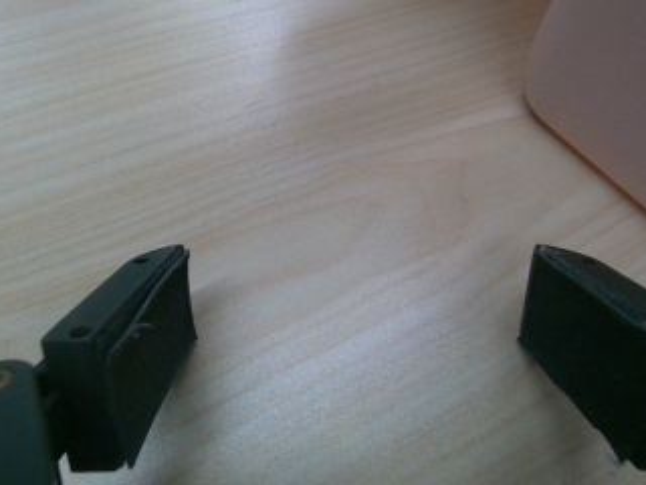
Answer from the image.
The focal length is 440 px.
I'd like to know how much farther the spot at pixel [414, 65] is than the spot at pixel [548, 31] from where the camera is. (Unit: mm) 29
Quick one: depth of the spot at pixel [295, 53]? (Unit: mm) 152
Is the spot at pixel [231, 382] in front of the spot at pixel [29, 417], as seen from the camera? no
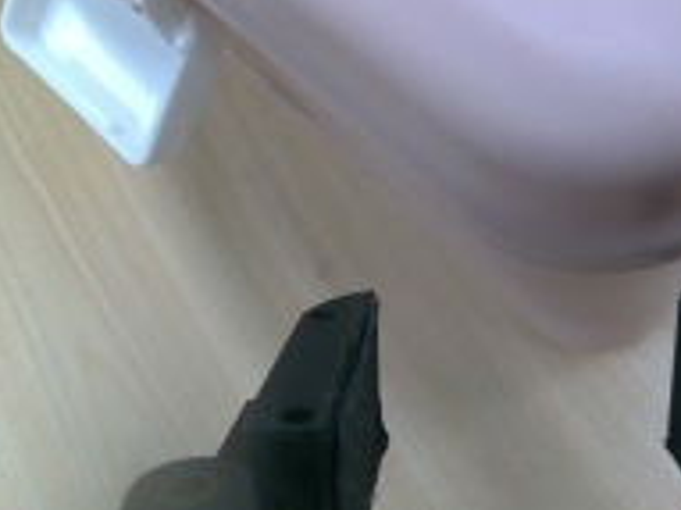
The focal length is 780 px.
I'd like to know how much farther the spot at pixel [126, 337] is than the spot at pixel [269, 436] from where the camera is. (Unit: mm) 183
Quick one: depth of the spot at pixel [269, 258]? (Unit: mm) 248
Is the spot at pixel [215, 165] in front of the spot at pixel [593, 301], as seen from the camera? no
